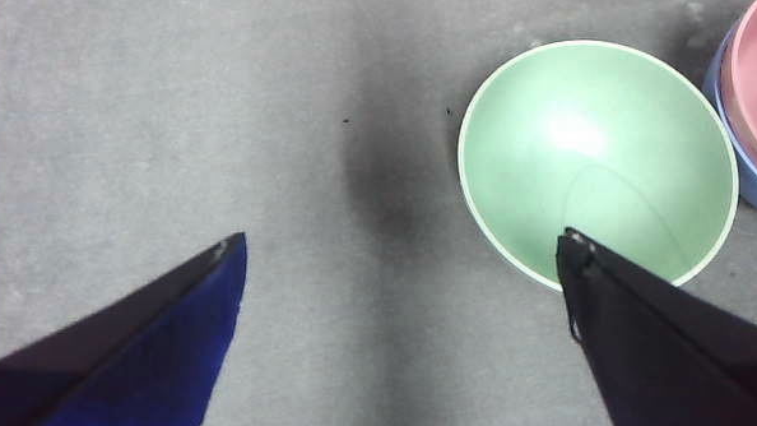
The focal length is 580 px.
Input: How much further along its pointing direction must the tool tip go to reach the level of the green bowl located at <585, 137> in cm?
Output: About 24.9 centimeters.
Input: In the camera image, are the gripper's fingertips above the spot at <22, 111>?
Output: No.
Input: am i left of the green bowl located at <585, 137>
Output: Yes.
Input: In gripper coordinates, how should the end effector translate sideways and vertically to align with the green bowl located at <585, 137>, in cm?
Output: 12.2 centimeters right and 6.8 centimeters down.
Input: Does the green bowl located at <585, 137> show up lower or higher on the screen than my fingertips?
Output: Higher.
